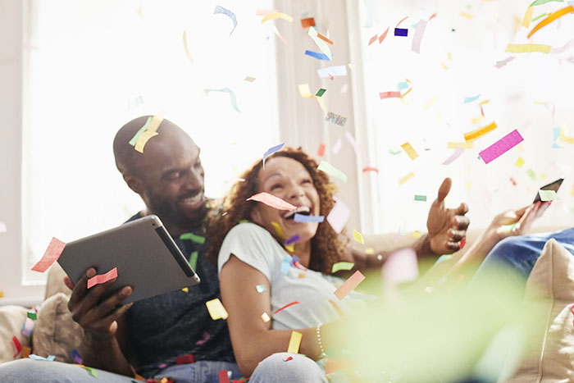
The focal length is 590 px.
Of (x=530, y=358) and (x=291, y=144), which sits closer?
(x=530, y=358)

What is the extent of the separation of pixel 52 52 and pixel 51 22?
0.40ft

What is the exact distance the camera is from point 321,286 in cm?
145

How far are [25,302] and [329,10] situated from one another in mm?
1539

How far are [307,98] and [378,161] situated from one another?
0.35 metres

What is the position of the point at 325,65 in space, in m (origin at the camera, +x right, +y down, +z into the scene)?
(0.15, -0.47, 2.21)

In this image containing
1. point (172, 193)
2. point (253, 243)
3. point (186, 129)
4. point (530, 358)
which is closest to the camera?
point (530, 358)

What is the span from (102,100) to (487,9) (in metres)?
1.45

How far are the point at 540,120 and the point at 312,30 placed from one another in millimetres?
863

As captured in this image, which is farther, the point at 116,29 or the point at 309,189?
the point at 116,29

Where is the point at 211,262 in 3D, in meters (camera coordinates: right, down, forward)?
(-0.21, 0.20, 1.62)

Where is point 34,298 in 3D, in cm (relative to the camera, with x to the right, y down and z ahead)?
(-90, 38, 209)

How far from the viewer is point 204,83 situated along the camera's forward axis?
85.7 inches

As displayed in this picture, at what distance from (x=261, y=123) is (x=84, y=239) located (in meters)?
1.07

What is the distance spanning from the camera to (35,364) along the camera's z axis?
108cm

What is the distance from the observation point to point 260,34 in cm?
224

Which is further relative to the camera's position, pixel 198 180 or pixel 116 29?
pixel 116 29

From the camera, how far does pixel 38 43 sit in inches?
88.9

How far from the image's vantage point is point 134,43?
7.37ft

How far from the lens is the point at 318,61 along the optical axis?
2203 millimetres

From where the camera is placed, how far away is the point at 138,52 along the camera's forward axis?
7.34ft

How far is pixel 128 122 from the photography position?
6.52 feet

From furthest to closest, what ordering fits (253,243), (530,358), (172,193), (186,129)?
1. (186,129)
2. (172,193)
3. (253,243)
4. (530,358)
